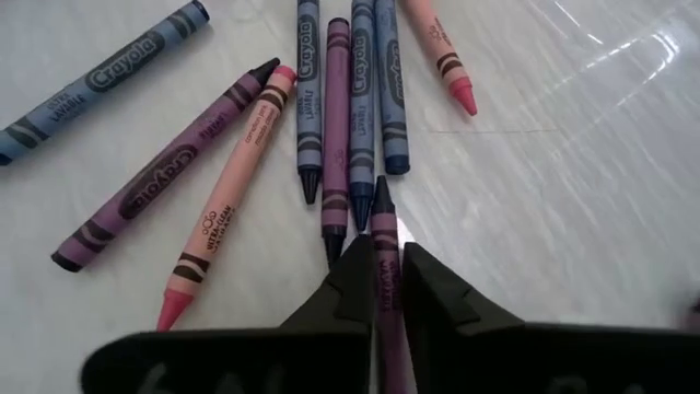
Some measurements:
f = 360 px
From the camera's view, a person staring at the purple crayon @ <83, 245> hears 'look at the dark blue crayon @ <361, 109>'. Which way do they turn, right or left? Answer in JSON.
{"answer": "right"}
For someone looking through this camera's viewfinder, is the purple crayon @ <83, 245> on their right or left? Answer in JSON.
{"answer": "left"}
